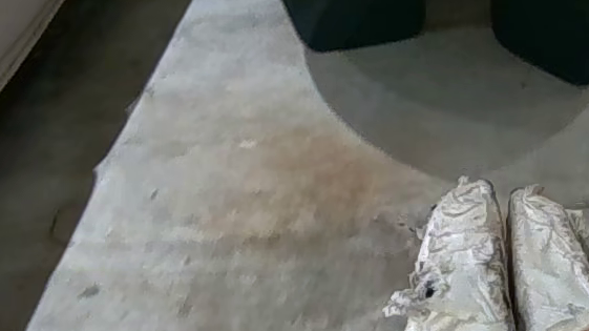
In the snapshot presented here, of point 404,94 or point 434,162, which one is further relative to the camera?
point 404,94

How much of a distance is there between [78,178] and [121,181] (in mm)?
81

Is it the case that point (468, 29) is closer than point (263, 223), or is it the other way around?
point (263, 223)

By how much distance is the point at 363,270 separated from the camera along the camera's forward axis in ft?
2.982

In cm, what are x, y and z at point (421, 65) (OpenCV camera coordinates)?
(23.3, -18.1, 123.9)

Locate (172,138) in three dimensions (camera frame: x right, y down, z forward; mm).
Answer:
(-197, -41, 1224)

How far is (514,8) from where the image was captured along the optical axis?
3.788 feet

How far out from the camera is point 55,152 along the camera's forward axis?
4.135ft

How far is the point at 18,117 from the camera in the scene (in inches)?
53.78

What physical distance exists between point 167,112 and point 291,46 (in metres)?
0.270

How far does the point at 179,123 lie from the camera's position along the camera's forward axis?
125.1 centimetres

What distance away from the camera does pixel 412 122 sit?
1115 mm

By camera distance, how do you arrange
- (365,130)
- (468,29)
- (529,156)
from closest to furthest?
(529,156) < (365,130) < (468,29)

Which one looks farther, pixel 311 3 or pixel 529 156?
pixel 311 3

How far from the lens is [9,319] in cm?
100.1

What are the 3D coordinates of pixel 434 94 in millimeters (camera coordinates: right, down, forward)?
(241, -123, 1164)

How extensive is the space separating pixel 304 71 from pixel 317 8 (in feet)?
0.373

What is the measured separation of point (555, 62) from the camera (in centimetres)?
113.6

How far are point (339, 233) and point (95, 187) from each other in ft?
1.406

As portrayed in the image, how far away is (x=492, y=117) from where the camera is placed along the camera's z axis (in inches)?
42.67

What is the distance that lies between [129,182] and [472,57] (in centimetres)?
62.8

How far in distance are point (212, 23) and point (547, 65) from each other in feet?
2.274

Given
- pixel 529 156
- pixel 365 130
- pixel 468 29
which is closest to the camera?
pixel 529 156
